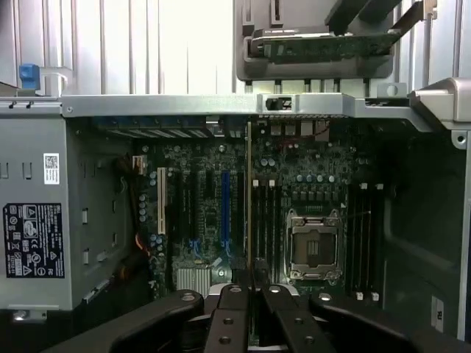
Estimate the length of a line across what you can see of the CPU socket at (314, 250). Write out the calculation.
Actual size: about 8.4 cm
Opposite edges: (314, 216), (314, 279)
Size in pixels = 279 - 216 = 63 px
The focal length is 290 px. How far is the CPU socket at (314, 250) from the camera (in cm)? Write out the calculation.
Depth = focal length * actual size / size in pixels = 290 * 8.4 / 63 = 38.7 cm
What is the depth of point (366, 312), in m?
0.091
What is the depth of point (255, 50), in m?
0.334
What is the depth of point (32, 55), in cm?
39.3
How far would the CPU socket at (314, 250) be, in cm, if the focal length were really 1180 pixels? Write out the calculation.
Depth = focal length * actual size / size in pixels = 1180 * 8.4 / 63 = 157.3 cm
